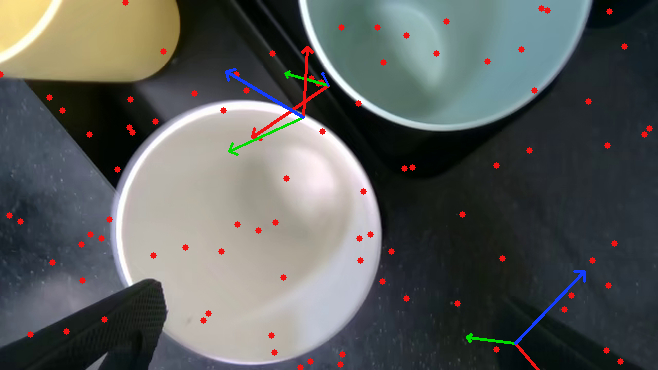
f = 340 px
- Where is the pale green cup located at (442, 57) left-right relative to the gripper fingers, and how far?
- right: 6 centimetres
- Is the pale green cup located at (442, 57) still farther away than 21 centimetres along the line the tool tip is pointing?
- no
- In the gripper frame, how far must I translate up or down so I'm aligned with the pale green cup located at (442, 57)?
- up: 5 centimetres
